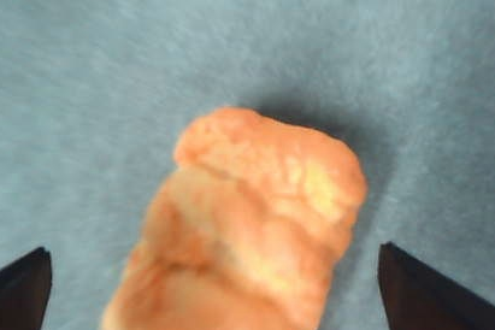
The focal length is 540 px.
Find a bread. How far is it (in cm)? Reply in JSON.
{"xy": [213, 312], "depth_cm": 13.9}
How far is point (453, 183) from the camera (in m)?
0.173
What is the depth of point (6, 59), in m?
0.206
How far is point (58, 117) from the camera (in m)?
0.198
